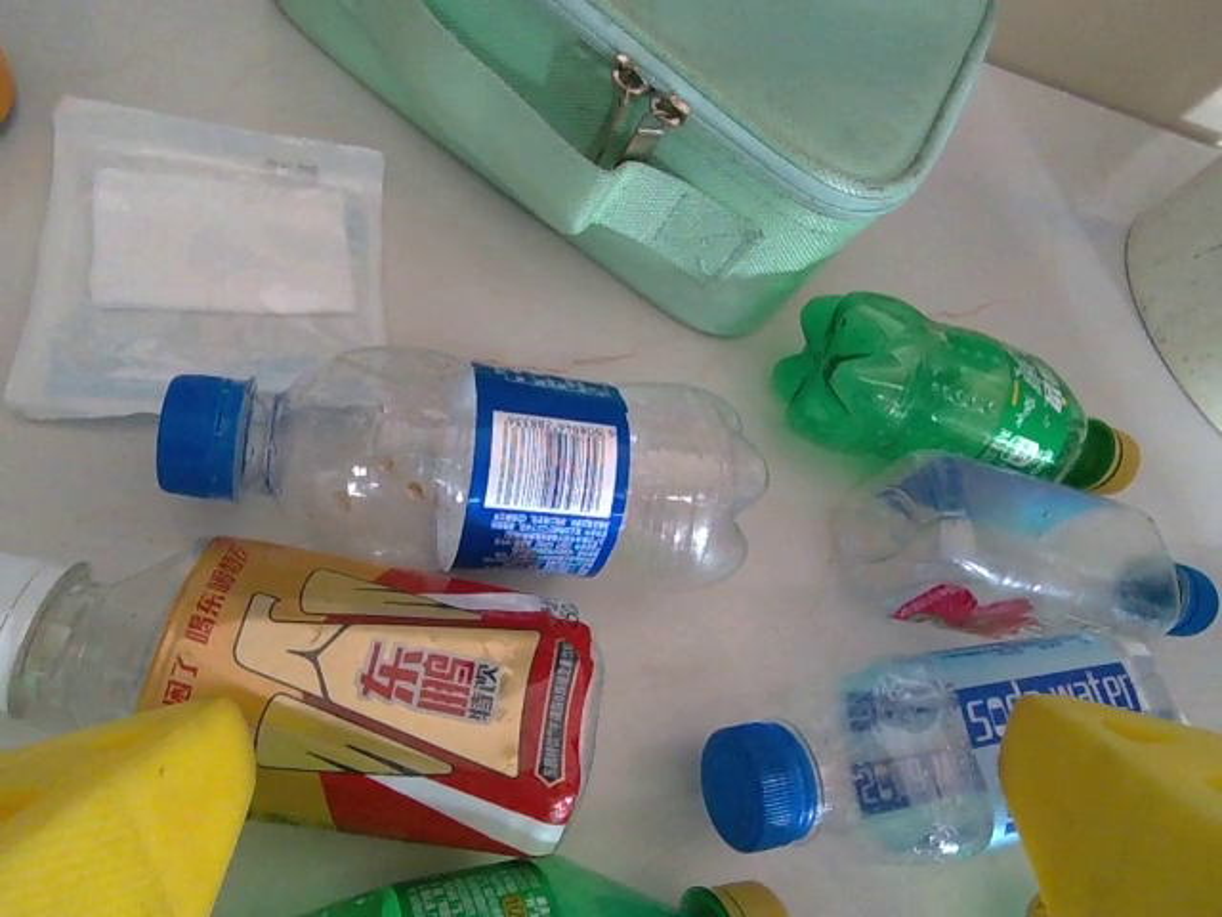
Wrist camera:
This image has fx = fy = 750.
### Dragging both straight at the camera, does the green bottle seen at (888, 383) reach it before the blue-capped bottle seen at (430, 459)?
no

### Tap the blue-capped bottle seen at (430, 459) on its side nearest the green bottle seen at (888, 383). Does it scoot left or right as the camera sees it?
left

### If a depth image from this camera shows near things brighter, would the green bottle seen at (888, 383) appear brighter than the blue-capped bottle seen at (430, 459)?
no

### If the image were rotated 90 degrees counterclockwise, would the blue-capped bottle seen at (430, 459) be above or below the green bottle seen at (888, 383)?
below

